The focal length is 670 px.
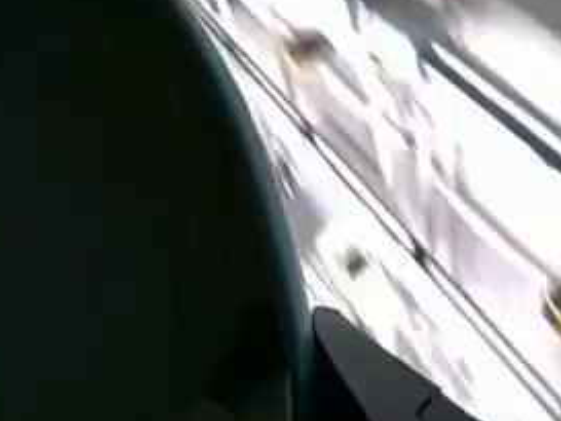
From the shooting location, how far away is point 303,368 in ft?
0.28

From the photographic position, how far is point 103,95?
13.0cm

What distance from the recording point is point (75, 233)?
14.1cm

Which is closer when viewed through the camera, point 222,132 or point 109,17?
point 222,132

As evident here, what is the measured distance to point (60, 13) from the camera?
0.13 meters

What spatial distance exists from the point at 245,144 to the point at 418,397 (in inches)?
1.59

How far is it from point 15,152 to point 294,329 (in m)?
0.09

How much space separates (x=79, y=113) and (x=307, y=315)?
0.233 feet

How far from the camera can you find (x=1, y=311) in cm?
15.2

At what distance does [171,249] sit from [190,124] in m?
0.03

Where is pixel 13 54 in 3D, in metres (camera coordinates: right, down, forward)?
(-0.057, -0.033, 0.139)

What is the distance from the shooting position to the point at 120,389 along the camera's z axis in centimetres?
13.7

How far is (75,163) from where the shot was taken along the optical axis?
0.14 metres

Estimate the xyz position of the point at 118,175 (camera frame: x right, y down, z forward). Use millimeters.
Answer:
(-33, -7, 133)

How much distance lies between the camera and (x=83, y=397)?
14.2cm

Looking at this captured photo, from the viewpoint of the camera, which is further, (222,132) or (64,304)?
(64,304)

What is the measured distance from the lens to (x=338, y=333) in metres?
0.09

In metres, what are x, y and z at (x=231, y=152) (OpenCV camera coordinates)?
(-0.007, -0.008, 0.093)

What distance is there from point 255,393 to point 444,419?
0.067 feet

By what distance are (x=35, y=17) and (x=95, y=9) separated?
0.057ft
